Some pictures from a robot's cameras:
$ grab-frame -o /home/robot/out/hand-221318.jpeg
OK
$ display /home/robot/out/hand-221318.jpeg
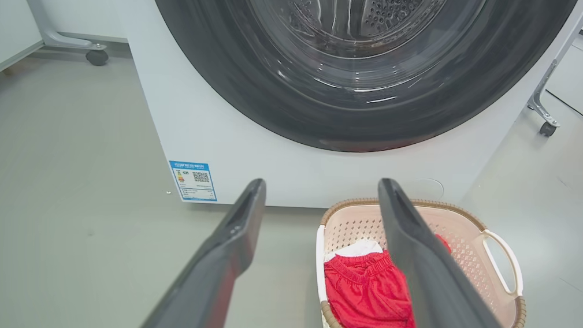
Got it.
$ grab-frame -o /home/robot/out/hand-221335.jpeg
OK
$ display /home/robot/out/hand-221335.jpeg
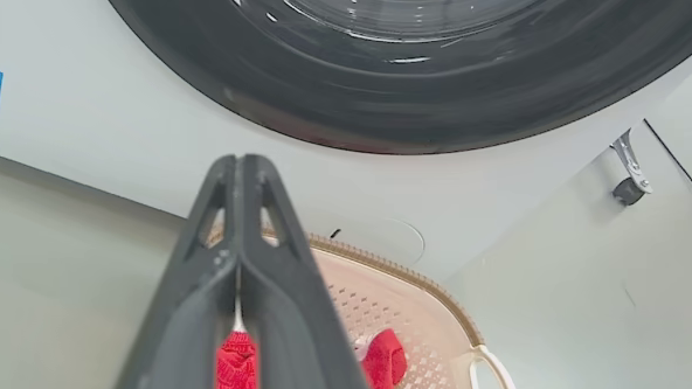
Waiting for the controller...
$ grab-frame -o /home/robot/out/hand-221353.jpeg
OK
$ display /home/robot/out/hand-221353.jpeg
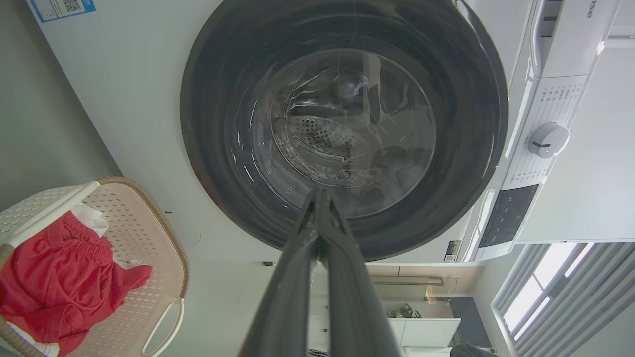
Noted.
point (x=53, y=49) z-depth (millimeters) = 331
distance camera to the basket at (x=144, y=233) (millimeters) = 426
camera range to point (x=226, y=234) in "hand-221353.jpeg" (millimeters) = 512
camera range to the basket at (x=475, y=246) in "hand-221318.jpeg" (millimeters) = 459
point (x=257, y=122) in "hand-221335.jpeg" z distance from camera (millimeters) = 469
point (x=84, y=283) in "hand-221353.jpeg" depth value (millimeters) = 376
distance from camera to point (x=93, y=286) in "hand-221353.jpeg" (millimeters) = 388
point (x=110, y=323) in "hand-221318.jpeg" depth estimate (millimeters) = 459
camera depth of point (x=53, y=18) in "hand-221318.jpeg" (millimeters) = 1053
